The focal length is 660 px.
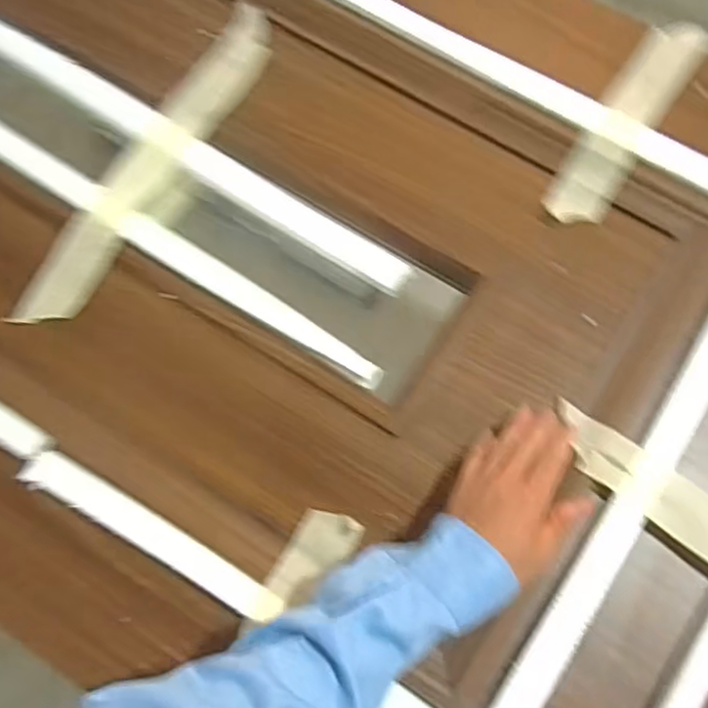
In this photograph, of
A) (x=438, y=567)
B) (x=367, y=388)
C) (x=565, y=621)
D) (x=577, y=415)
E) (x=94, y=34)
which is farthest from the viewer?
(x=94, y=34)

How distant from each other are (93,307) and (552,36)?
22.24 inches

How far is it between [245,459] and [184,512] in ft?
0.231

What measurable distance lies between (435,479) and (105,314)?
0.353 metres

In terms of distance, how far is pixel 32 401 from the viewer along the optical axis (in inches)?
24.95

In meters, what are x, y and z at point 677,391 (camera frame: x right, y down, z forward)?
(0.284, 0.034, 0.561)

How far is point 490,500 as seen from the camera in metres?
0.483

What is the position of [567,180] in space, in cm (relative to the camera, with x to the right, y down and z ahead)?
(20.8, -16.4, 64.3)

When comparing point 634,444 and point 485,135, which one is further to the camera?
point 485,135

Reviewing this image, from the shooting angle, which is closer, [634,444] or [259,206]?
[634,444]

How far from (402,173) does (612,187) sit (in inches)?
8.03

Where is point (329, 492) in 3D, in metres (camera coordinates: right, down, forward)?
(-0.020, 0.127, 0.590)

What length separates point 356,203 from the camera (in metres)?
0.681

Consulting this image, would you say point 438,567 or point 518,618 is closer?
point 438,567

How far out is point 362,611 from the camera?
0.414m

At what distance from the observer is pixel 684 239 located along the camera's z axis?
0.609 metres

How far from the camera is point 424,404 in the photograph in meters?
0.598

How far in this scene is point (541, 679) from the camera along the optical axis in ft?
1.636

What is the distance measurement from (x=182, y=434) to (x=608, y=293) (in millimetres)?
417

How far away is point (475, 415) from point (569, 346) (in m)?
0.110

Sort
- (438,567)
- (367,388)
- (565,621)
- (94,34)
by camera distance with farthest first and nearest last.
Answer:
1. (94,34)
2. (367,388)
3. (565,621)
4. (438,567)

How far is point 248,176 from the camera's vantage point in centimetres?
69.7

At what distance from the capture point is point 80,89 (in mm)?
746
